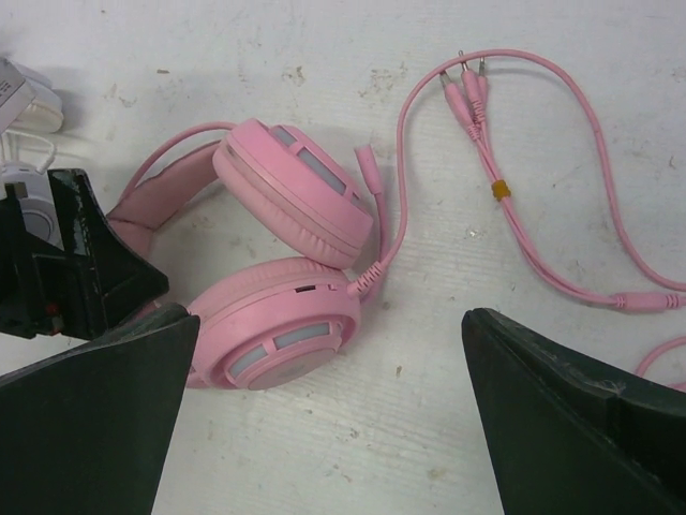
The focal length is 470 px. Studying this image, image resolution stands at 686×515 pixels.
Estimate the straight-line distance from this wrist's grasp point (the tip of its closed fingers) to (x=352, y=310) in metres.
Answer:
0.11

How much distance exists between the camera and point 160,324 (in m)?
0.12

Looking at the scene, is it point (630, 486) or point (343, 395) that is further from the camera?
point (343, 395)

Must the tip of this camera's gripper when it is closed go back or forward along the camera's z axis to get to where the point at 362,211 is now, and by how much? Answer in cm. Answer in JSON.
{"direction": "forward", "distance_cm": 11.4}

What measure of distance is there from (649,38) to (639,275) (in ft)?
0.49

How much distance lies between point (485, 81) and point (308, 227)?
16.2cm

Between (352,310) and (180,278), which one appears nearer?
(352,310)

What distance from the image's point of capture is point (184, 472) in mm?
340

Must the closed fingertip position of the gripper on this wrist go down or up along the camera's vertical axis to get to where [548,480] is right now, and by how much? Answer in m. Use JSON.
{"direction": "down", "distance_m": 0.026}

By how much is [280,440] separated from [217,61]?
298mm

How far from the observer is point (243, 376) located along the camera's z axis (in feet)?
0.80

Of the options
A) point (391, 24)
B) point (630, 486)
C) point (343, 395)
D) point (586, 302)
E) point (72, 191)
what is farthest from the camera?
point (391, 24)

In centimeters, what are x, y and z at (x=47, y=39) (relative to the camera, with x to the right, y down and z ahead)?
(-28.1, -20.8, 43.3)

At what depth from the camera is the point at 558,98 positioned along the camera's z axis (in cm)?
29.9

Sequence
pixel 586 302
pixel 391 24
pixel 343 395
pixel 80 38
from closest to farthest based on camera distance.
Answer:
pixel 586 302 < pixel 343 395 < pixel 391 24 < pixel 80 38

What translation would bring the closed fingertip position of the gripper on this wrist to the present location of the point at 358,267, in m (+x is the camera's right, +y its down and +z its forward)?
(0.016, -0.011, 0.172)

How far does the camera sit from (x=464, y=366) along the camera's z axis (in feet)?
0.97

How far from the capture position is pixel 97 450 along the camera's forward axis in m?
0.09

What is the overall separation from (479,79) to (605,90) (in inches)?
3.03

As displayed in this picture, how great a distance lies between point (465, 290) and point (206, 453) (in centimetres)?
21.9

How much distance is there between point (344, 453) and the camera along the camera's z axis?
12.17 inches

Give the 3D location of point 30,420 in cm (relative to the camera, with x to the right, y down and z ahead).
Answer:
(-4.8, 2.5, 6.9)

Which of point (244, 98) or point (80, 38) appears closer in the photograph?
point (244, 98)

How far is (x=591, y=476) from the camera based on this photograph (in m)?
0.08

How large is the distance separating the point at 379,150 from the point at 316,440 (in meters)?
0.20

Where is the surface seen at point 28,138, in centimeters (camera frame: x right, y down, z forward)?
(-29.3, -11.0, 42.5)

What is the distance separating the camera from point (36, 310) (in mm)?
259
